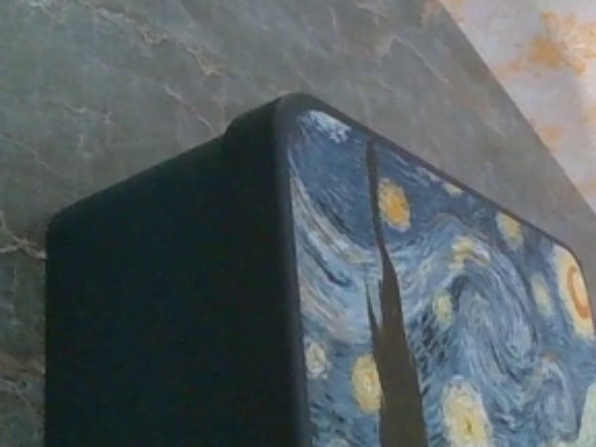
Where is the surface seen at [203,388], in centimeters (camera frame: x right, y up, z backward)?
(-1.8, -3.2, -16.0)

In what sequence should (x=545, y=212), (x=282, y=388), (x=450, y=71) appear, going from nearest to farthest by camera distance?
(x=282, y=388) < (x=450, y=71) < (x=545, y=212)

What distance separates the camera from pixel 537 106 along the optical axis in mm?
571

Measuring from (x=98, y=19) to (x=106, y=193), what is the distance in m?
0.072

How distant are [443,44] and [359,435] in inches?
13.18

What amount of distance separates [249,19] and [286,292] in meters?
0.176

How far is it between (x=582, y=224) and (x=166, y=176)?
1.453 feet

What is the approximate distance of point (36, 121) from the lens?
0.711ft

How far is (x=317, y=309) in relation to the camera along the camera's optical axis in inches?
6.13

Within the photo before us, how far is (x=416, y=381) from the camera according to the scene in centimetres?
17.5

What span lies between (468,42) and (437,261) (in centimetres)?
31.3

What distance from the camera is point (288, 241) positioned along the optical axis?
15.7 centimetres

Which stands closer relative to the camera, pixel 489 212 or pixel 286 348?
pixel 286 348

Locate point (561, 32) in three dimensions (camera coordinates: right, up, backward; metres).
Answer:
(0.172, 0.126, -0.517)

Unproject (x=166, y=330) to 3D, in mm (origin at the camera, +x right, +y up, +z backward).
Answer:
(-26, -22, -171)

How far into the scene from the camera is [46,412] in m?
0.192

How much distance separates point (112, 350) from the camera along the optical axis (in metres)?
0.181

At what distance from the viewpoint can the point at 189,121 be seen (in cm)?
26.2

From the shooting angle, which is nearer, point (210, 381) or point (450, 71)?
point (210, 381)

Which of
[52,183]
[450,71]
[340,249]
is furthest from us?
[450,71]

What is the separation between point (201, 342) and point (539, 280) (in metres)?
0.127

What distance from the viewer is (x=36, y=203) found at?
0.209 m

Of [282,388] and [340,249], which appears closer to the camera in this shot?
[282,388]
